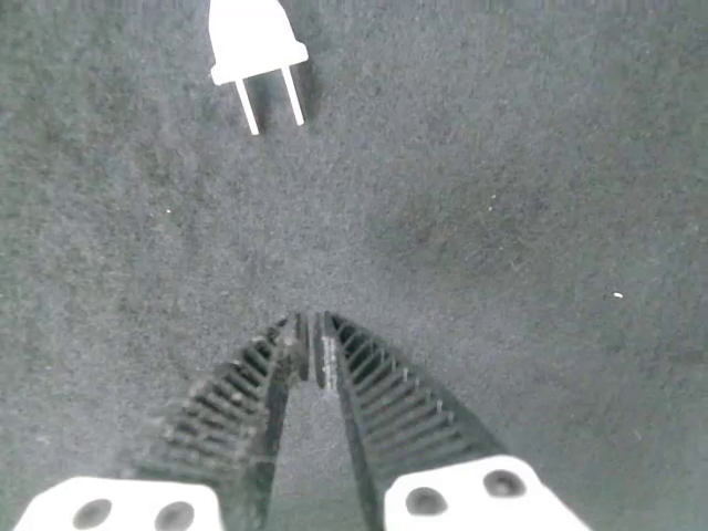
Prompt: Let me check the distance from the point at 462,261 to the point at 63,449. In centimeters, please. Digits only.
Response: 14.5

Prompt: Let me check the distance from the point at 95,245 to the point at 586,172. In centimeters, please. Digits only.
Response: 14.5

Prompt: Let me check the distance from the point at 27,334 to the point at 329,351. In centimeters, please. Digits only.
Response: 10.2

Prompt: Is it the case that the point at 63,449 is closer to the camera than the point at 176,87? True or false?
Response: False.

